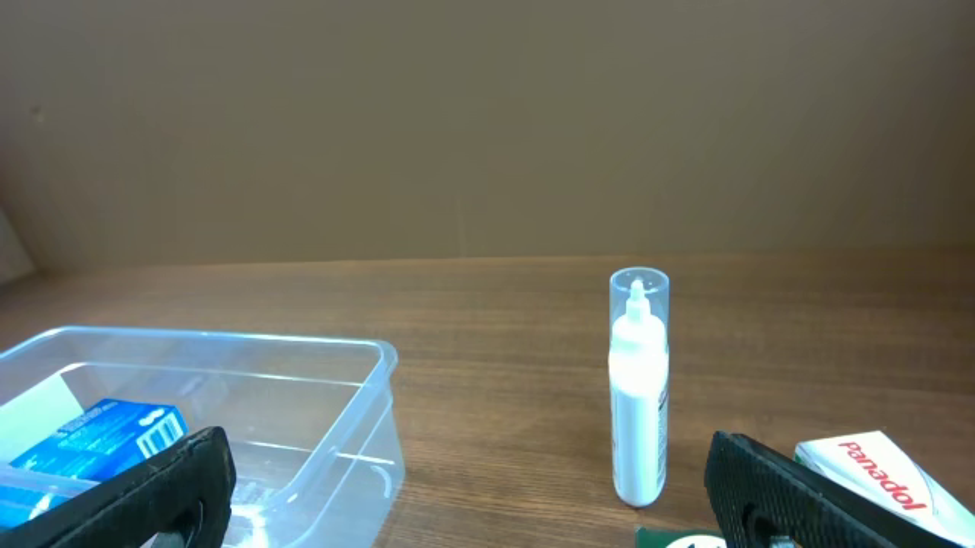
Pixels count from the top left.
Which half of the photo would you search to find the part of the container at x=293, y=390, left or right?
left
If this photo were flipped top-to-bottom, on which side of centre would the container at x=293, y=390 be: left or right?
left
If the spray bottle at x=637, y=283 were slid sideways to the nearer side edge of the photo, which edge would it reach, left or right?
right
